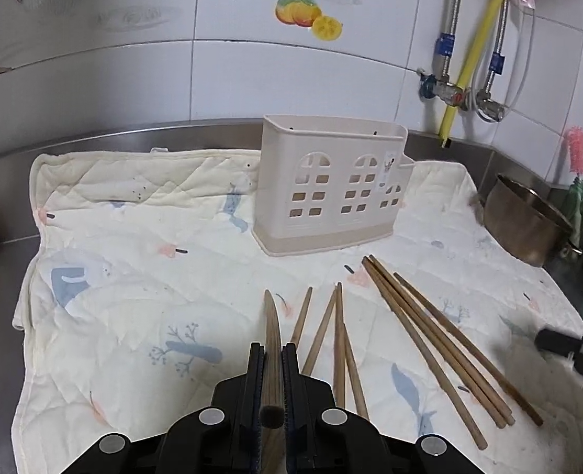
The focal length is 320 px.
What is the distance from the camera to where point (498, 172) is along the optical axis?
617 millimetres

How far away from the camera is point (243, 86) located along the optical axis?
1.280 feet

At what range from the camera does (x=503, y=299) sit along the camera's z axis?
353mm

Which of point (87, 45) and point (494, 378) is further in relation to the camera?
point (87, 45)

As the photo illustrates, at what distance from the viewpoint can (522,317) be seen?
327mm

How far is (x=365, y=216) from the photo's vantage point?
38.5 cm

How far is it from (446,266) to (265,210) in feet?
0.810

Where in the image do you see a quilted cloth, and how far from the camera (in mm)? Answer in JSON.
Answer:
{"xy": [145, 300], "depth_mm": 272}

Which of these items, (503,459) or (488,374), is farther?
(488,374)

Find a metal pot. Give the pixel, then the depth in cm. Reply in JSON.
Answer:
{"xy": [527, 221], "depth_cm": 41.3}

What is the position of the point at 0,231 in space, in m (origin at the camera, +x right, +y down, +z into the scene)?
(-0.393, -0.022, 0.305)

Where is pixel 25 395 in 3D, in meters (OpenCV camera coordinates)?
(-0.210, 0.119, 0.166)

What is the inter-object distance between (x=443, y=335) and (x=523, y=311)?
164 millimetres

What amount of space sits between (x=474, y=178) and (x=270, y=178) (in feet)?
1.808

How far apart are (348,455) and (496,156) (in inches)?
29.79

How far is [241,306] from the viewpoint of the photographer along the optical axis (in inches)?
11.39

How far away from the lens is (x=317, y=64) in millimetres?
408

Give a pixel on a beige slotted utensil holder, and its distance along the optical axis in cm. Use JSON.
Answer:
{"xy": [334, 190], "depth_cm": 33.8}

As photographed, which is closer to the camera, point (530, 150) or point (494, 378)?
point (494, 378)

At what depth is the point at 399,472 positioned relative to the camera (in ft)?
0.195
